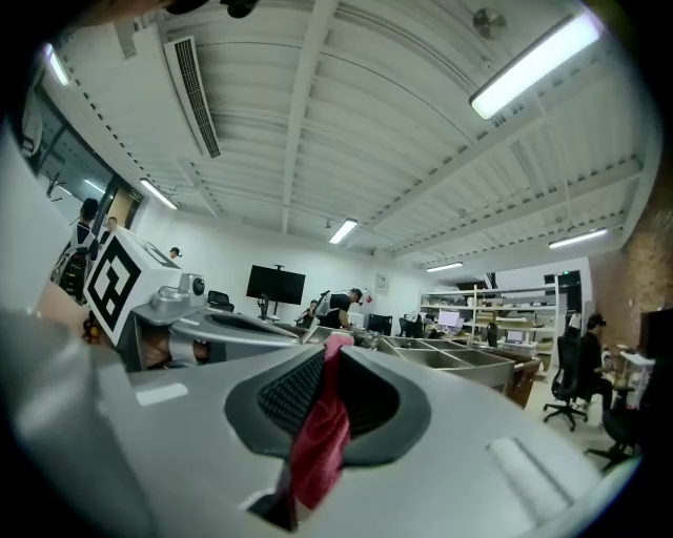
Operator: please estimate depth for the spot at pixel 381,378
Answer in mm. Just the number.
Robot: 65
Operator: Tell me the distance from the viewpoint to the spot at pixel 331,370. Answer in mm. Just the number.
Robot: 94
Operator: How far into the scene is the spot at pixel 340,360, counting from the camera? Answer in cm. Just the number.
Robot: 9.6
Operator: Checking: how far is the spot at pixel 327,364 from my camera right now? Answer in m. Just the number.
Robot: 0.094
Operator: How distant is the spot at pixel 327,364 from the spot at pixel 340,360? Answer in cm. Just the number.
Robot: 0.9
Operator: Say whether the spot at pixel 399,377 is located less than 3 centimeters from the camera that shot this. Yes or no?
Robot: no
